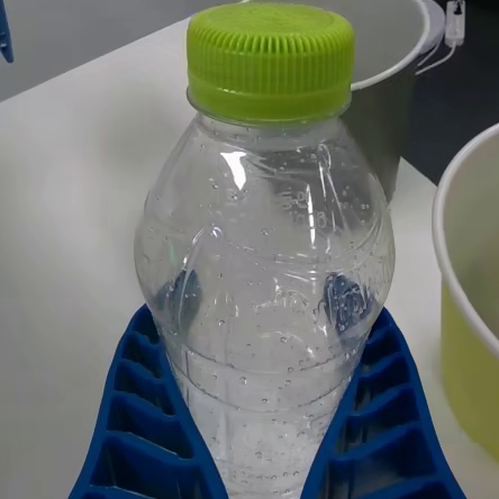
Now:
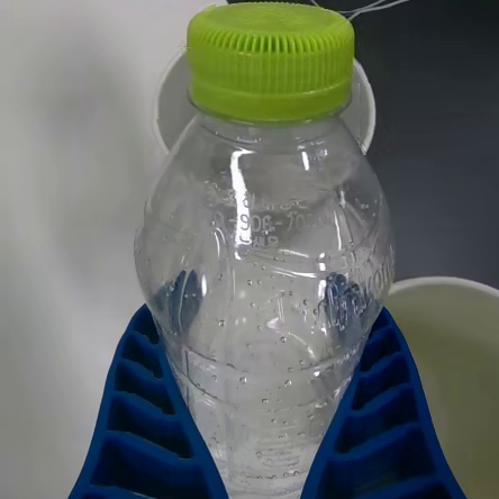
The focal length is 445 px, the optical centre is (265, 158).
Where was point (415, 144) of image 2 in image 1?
hidden
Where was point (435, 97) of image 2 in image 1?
hidden
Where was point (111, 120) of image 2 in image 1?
[167, 146]
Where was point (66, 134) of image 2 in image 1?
[125, 163]
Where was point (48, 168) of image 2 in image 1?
[108, 193]
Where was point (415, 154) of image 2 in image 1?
hidden
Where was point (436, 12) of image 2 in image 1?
[467, 69]
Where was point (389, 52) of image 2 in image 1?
[429, 111]
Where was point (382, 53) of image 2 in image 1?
[423, 113]
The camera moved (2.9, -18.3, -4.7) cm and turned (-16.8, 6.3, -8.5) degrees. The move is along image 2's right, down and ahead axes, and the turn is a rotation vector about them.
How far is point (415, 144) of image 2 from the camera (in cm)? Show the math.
In image 1: hidden, so can't triangulate
Depth ≈ 149.1 cm
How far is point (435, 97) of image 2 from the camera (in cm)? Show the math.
In image 1: hidden, so can't triangulate
Depth ≈ 157.5 cm
